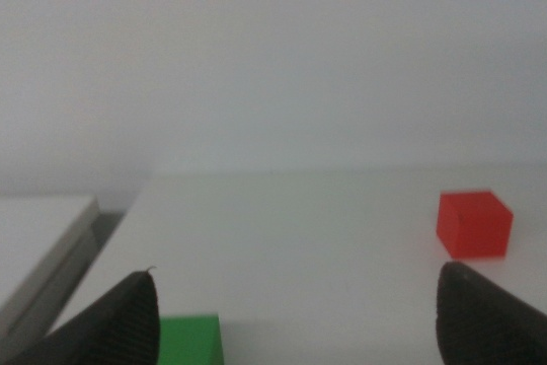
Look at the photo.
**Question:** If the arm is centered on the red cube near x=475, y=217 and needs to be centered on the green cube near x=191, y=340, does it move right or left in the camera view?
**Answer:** Left

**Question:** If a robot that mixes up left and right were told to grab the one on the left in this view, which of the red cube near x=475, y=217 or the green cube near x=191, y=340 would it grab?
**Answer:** The red cube

